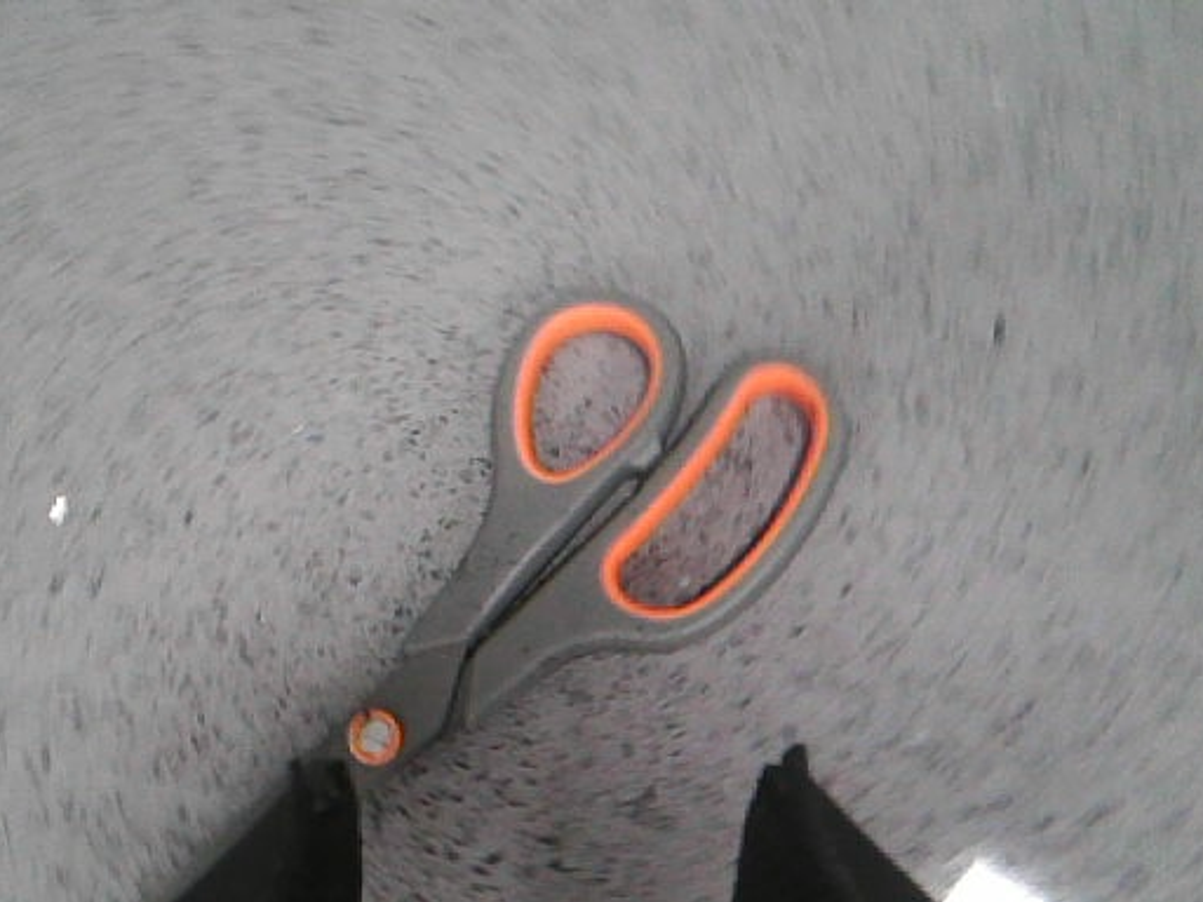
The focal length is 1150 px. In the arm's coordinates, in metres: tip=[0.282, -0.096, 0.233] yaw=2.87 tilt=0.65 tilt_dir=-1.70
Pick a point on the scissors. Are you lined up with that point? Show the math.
Scissors: pixel (536, 597)
Spot straight below the gripper: (599, 853)
Gap right in the picture ≈ -0.014 m
Gap up in the picture ≈ 0.050 m
Picture right, in the arm's axes = (cos(yaw), sin(yaw)) = (cos(2.87), sin(2.87)) = (-0.963, 0.268)
Picture up, in the arm's axes = (-sin(yaw), cos(yaw)) = (-0.268, -0.963)
Move = gap right × picture right + gap up × picture up = -0.014 × (-0.963, 0.268) + 0.050 × (-0.268, -0.963) = (0.000, -0.052) m
Target = tip + move = (0.282, -0.096) + (0.000, -0.052) = (0.282, -0.148) m
Distance to move = √(0.000² + (-0.052)²) = 0.052 m
Lined up (within 0.02 m)? 0.052 ≥ 0.02, so no
